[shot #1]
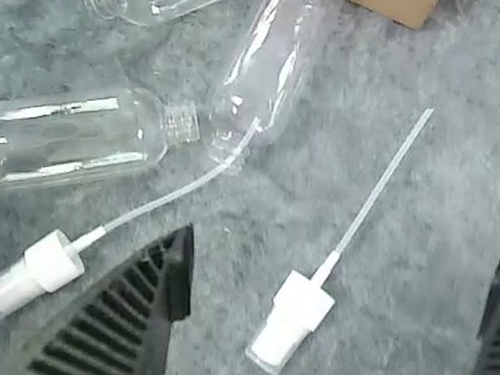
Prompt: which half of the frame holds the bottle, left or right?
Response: left

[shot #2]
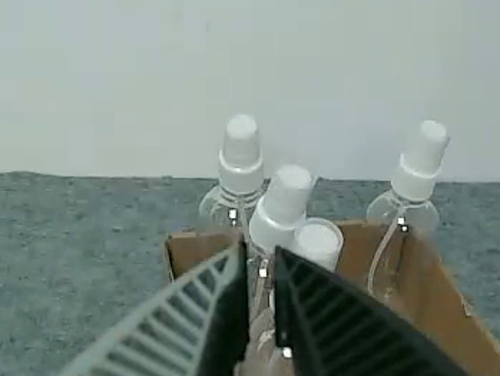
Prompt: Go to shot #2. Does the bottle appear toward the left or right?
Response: right

